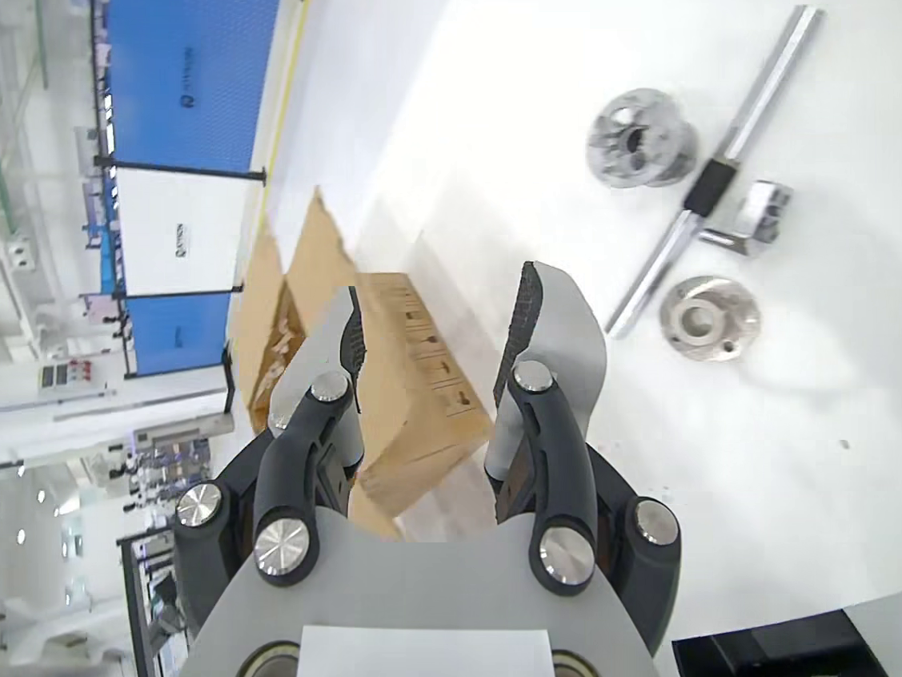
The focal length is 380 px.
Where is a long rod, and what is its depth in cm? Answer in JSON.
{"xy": [715, 185], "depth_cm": 22.5}
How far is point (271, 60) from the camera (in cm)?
267.0
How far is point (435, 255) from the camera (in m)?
0.477
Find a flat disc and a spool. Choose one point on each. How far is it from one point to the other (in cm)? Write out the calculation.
Flat disc: pixel (711, 316), depth ≈ 23.1 cm
Spool: pixel (641, 137), depth ≈ 22.2 cm
Difference across the image ≈ 12.0 cm
Depth difference = 23.1 - 22.2 = 0.9 cm
Distance = √(difference across the image² + depth difference²) = √(12.0² + 0.9²) = 12.0 cm
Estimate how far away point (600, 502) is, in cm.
7.2
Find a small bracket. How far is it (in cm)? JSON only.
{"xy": [762, 207], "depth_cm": 20.0}
